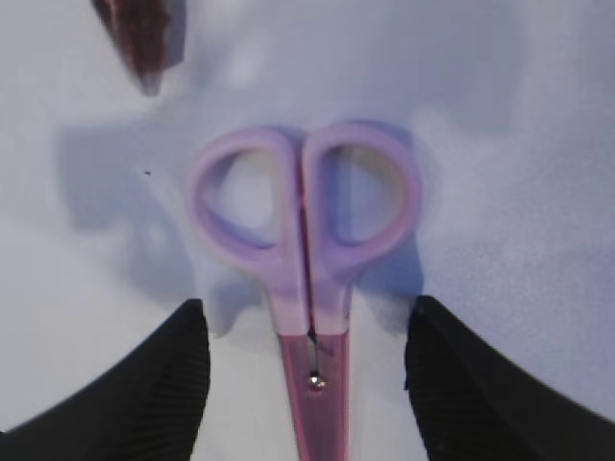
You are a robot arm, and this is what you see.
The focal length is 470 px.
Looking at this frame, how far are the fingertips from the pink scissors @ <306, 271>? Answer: 1.2 cm
